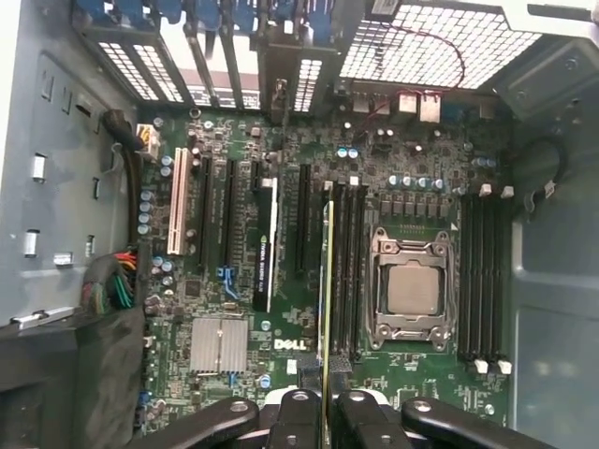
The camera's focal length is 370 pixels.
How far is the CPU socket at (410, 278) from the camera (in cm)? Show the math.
True size ≈ 8.3 cm
Endpoints: (410, 339), (411, 241)
Apparent size = √((411 - 410)² + (339 - 241)²) = 98 px
Distance from the camera = focal length · true size / apparent size = 370 · 8.3 / 98 = 31.3 cm
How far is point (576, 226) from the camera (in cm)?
26.4
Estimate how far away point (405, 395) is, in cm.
31.2
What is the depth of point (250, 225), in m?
0.311
